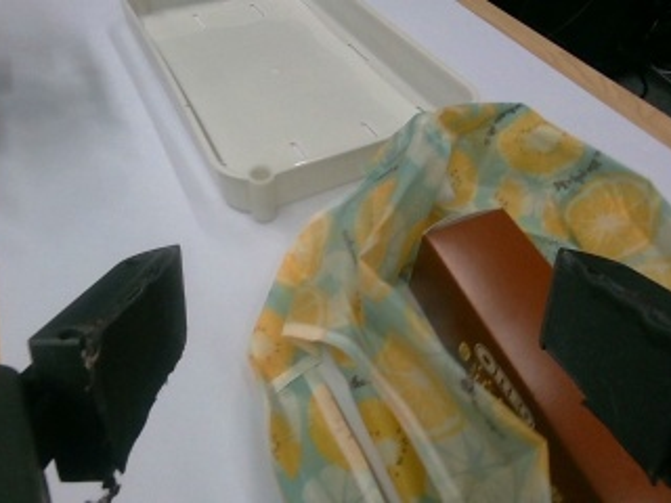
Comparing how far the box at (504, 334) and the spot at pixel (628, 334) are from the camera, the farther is the box at (504, 334).
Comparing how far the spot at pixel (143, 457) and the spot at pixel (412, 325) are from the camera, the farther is the spot at pixel (143, 457).
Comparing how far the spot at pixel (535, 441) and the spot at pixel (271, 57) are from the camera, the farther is the spot at pixel (271, 57).
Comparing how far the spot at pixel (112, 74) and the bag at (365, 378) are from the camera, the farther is the spot at pixel (112, 74).
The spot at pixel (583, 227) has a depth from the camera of 10 inches.
